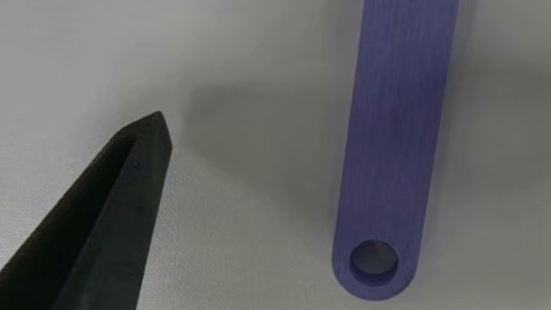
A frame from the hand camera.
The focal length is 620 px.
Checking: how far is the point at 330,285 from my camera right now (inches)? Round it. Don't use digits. Five inches.
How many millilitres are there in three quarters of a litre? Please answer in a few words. 750 millilitres
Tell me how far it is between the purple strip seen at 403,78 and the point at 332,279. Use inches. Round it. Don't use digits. Two inches.
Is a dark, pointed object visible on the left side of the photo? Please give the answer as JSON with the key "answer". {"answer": "yes"}
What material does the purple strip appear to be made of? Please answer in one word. Metal
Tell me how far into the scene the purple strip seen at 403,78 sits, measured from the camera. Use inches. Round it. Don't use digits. Five inches.
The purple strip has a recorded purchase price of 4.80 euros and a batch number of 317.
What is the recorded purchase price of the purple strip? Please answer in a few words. 4.80 euros
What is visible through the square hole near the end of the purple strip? The hole is round, not square.
